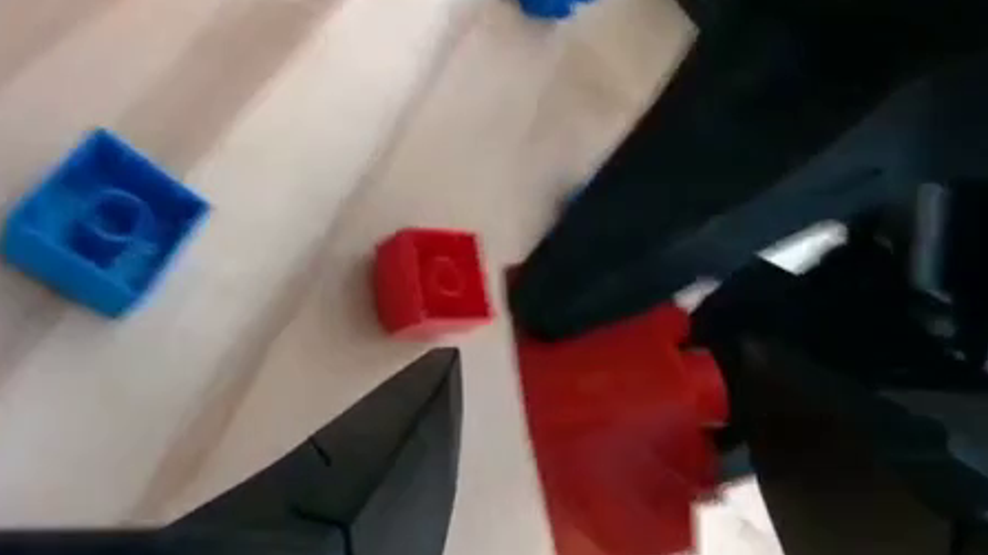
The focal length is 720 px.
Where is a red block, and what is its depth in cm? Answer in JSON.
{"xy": [427, 268], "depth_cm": 23.2}
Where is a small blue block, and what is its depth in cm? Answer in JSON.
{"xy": [100, 226], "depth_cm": 16.7}
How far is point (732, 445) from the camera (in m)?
0.10
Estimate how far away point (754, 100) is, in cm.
10.5
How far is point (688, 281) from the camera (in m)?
0.09
